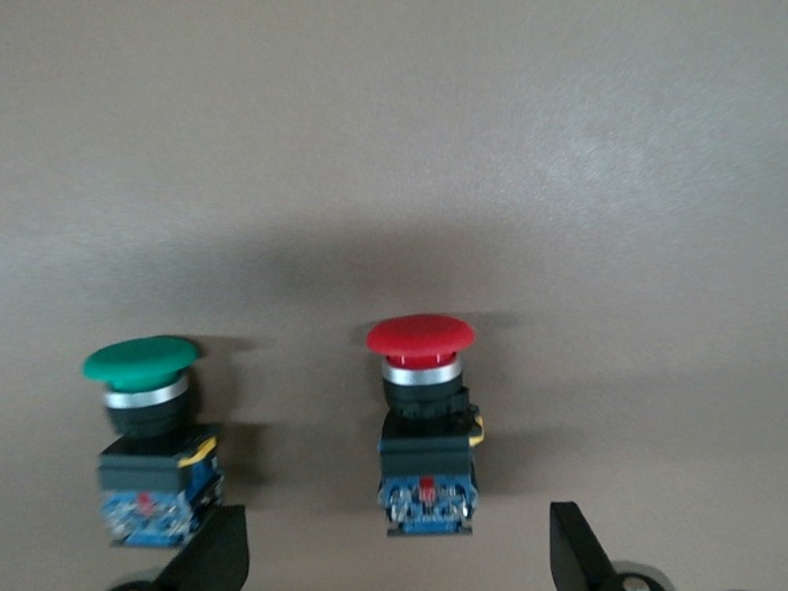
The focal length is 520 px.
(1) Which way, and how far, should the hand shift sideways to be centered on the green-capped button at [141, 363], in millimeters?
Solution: left: 96 millimeters
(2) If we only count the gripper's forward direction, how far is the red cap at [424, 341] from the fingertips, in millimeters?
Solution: 23 millimeters
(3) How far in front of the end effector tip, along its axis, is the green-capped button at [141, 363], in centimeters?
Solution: 3 centimeters
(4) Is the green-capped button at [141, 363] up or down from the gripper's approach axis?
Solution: up
